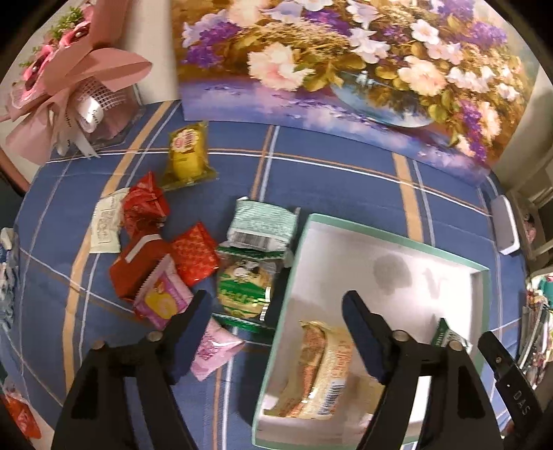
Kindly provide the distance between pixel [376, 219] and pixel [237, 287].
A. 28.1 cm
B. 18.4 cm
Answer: B
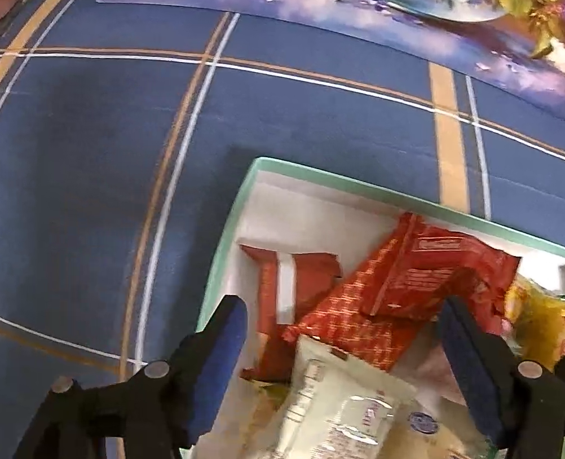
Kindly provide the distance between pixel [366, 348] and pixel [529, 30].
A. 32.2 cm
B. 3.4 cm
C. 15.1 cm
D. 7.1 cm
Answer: A
